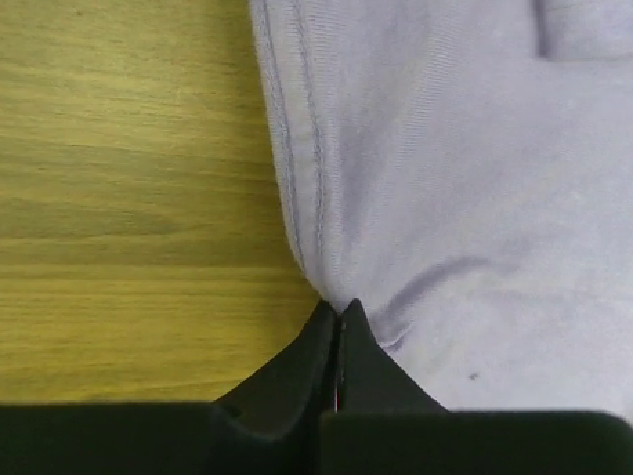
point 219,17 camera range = 5.1 inches
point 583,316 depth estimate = 7.4 inches
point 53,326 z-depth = 6.7 inches
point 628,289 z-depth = 7.1 inches
